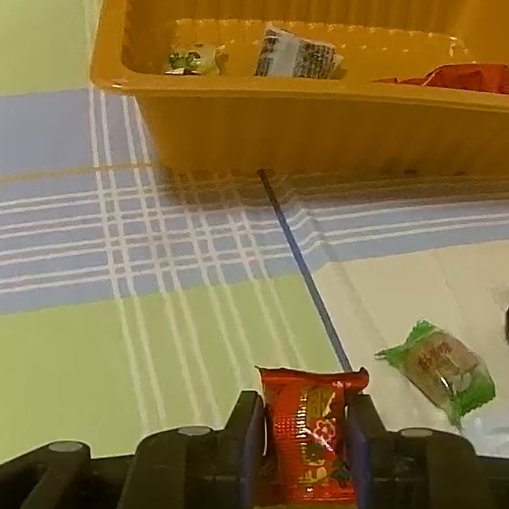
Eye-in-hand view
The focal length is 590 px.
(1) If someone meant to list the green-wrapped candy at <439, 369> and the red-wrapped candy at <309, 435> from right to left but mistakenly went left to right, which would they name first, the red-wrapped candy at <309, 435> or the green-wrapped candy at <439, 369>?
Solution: the red-wrapped candy
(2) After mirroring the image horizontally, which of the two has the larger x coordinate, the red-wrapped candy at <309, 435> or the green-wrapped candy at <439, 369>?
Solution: the red-wrapped candy
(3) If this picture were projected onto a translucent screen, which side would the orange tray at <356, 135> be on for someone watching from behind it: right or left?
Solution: left
